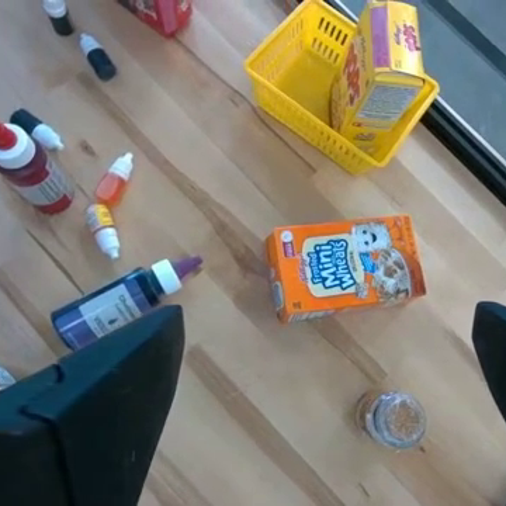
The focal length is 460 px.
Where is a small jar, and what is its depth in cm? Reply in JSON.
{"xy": [391, 419], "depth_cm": 33.4}
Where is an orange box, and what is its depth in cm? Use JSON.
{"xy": [345, 264], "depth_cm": 37.6}
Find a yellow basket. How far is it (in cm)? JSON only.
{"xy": [294, 63], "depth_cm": 46.6}
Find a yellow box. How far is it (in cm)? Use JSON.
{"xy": [378, 83], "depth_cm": 34.1}
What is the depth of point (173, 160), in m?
0.42
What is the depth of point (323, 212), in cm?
43.3
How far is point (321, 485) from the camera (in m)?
0.36
